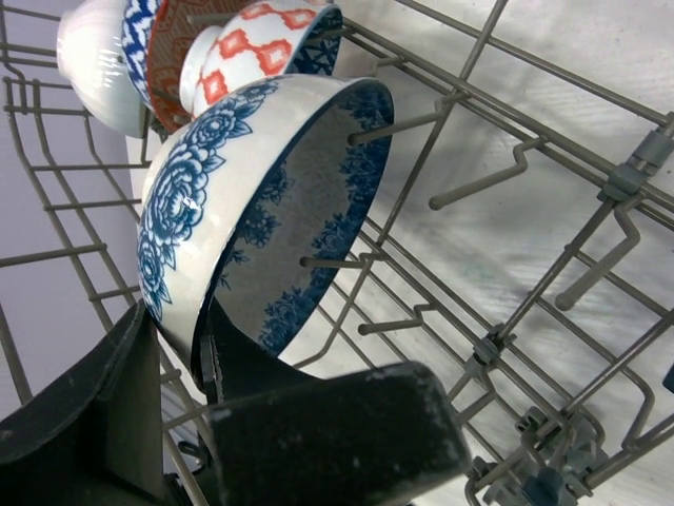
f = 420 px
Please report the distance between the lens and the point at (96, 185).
0.552 m.
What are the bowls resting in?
They are resting in a grey wire rack with prongs, like one from a dishwasher.
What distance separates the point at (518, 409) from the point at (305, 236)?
0.160 m.
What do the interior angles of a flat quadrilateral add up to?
They add up to 360 degrees.
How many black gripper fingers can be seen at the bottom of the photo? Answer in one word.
Two
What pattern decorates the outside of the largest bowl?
Blue flowers
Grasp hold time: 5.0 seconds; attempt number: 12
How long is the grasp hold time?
The grasp hold time is 5.0 seconds.
